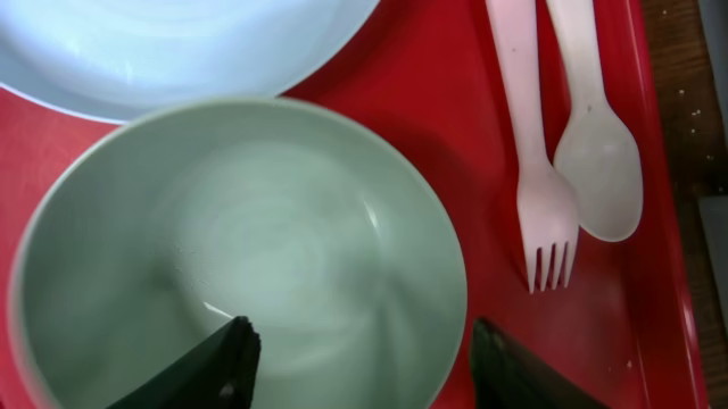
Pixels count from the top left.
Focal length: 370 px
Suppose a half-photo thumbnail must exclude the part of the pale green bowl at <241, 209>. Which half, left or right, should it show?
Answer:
right
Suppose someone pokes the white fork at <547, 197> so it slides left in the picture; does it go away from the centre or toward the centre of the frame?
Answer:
toward the centre
